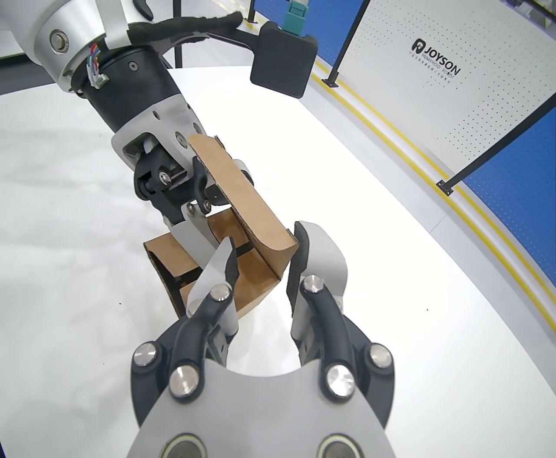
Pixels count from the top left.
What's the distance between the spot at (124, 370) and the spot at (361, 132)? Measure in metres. I'd say 2.019 metres.
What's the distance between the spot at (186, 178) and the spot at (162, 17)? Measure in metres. I'd say 2.772 metres.
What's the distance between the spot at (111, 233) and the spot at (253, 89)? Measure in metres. I'd say 0.413 metres.
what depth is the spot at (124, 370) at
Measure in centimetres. The camera is 18.9 centimetres from the spot at (124, 370).
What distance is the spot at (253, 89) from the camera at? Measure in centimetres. 45.6 centimetres from the camera.
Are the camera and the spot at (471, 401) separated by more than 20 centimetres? yes
